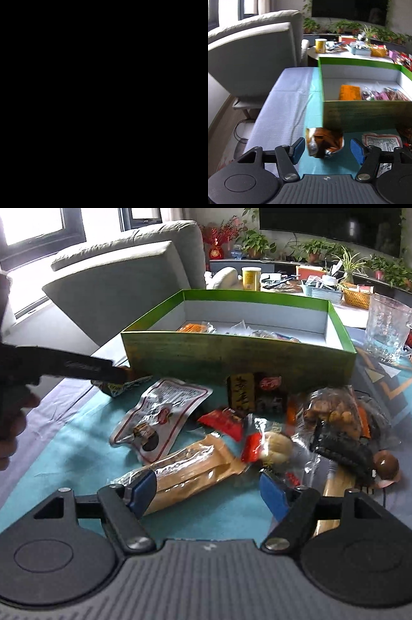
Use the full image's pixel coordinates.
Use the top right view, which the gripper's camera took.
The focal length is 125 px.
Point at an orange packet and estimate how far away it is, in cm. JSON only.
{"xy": [350, 92], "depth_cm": 24.0}
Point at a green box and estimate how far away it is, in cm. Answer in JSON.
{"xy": [377, 114], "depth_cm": 19.2}
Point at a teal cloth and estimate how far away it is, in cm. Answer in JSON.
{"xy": [314, 99], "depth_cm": 28.2}
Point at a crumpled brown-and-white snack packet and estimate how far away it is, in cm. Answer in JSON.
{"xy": [324, 143], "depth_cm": 16.3}
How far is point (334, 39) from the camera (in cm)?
203.5
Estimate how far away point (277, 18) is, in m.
0.414
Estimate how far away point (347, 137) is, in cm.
20.8
